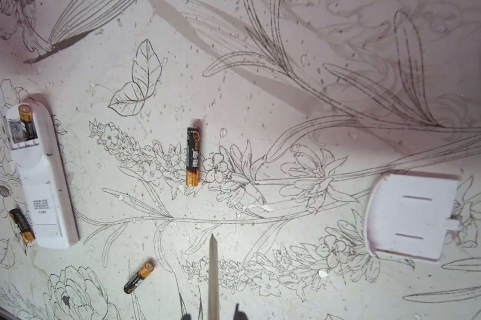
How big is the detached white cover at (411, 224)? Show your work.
Real size ~ 5.1 cm
Endpoints: (409, 257), (416, 171)
Size in pixels = sqrt((416 - 409)**2 + (257 - 171)**2) = 86 px
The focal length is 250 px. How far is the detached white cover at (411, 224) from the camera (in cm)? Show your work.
Depth = focal length * real size / size in pixels = 250 * 5.1 / 86 = 14.8 cm
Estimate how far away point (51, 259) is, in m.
0.31
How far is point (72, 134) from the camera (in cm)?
25.5
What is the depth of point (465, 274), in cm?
14.9
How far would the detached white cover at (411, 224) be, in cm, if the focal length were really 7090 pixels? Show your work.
Depth = focal length * real size / size in pixels = 7090 * 5.1 / 86 = 420.5 cm
